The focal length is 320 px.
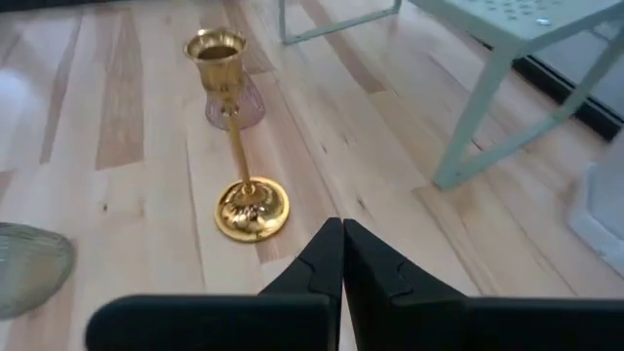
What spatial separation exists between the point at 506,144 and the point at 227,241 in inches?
11.92

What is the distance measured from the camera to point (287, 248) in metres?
0.26

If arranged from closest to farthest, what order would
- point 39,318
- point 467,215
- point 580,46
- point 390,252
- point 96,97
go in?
point 390,252, point 39,318, point 467,215, point 96,97, point 580,46

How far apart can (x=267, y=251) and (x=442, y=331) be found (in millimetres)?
232

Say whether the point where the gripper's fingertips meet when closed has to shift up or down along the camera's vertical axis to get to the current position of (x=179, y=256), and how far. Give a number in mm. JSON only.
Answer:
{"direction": "down", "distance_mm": 46}

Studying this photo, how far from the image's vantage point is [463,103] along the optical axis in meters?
0.38

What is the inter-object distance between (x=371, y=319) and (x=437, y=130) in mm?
321

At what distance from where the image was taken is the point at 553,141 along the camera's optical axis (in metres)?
0.34

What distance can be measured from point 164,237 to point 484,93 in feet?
0.89

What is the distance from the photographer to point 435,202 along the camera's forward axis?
0.960ft

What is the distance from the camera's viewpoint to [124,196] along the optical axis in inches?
11.54

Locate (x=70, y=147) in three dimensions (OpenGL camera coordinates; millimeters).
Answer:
(-255, 32, -330)

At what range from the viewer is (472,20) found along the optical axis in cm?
20.3

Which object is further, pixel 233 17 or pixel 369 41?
pixel 233 17

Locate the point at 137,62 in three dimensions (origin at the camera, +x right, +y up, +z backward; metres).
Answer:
(-0.239, 0.157, -0.429)

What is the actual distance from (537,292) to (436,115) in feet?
0.68

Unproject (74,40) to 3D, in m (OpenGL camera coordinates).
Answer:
(-0.352, 0.203, -0.463)

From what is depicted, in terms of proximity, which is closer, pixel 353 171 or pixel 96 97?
pixel 353 171

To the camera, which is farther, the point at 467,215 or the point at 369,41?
the point at 369,41

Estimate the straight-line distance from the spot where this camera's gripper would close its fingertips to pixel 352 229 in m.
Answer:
0.02

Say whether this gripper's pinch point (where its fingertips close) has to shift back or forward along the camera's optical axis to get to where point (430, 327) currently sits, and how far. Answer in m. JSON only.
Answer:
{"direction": "back", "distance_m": 0.066}

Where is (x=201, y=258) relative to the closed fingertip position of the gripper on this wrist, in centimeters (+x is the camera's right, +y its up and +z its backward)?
(-10.1, -4.7, -14.7)

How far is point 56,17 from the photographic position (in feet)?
1.65

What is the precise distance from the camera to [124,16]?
1.680 ft

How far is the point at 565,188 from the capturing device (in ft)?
1.00

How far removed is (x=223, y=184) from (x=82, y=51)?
338 millimetres

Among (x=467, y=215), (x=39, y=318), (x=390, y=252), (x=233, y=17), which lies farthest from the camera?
(x=233, y=17)
